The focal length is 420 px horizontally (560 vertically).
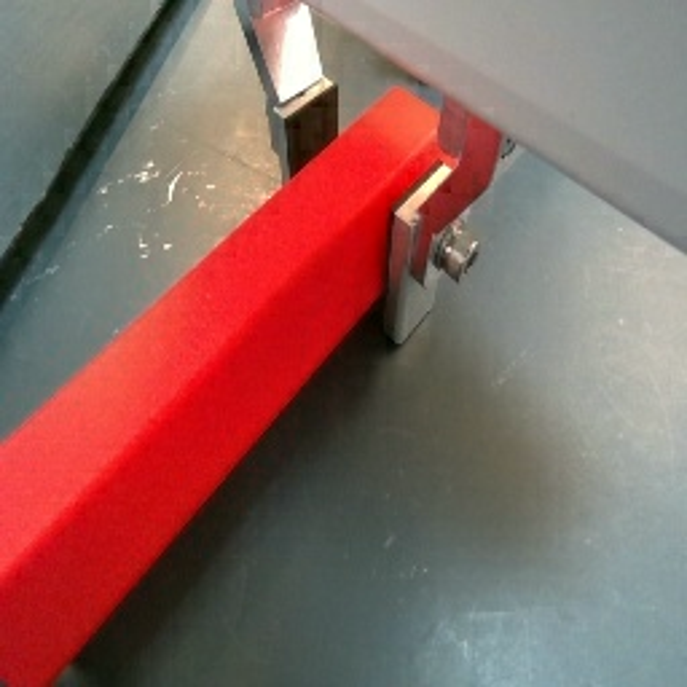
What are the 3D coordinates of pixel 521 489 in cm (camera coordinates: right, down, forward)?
(5.3, 3.1, 11.8)

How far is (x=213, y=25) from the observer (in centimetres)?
22.6

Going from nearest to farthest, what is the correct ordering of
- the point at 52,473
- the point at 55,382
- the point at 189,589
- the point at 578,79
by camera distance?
the point at 578,79 < the point at 52,473 < the point at 189,589 < the point at 55,382

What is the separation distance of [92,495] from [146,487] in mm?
12

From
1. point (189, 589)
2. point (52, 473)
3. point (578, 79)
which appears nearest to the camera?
point (578, 79)

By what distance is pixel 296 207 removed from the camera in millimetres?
121

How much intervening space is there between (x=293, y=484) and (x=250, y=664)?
35 mm

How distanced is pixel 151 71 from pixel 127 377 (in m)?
0.161

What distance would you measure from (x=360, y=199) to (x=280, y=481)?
0.215 ft

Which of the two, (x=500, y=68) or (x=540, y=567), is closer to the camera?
(x=500, y=68)

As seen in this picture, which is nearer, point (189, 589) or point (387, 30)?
point (387, 30)

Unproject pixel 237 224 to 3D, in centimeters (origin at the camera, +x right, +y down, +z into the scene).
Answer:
(-3.8, -3.5, 16.3)

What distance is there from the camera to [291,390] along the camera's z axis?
0.125 metres

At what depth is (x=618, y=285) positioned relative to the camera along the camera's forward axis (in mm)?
147

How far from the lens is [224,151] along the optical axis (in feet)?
0.596

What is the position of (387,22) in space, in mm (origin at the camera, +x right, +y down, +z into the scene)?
(10, -46, 79)

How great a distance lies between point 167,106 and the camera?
19.7cm

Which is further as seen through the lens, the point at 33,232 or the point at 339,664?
the point at 33,232

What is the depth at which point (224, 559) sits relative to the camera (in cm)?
11.2

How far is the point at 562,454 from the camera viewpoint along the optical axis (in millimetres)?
122

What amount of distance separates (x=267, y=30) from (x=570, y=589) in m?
0.148

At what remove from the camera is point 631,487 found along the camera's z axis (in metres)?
0.117

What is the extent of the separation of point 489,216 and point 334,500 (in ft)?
0.338
